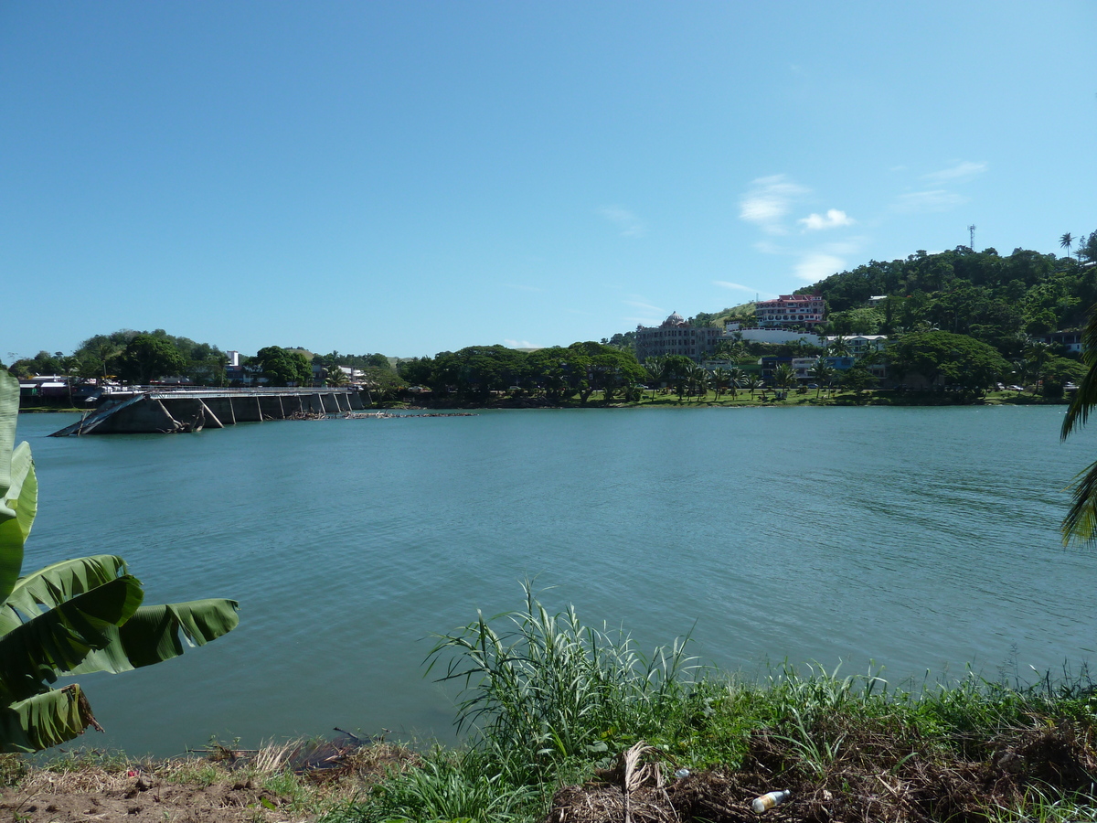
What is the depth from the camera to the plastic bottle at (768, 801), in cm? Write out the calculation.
Edges: (751, 808), (790, 791)
Real size across the line of sight: about 24.9 cm
Size in the image = sqrt((790 - 751)^2 + (808 - 791)^2) = 43 px
Focal length: about 650 px
Distance = focal length * real size / size in the image = 650 * 24.9 / 43 = 376.4 cm
